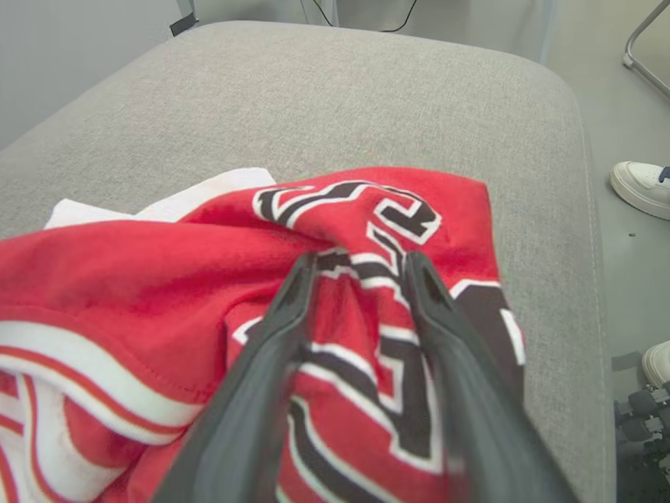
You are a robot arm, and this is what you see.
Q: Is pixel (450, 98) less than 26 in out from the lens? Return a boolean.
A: true
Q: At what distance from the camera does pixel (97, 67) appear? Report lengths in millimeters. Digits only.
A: 523
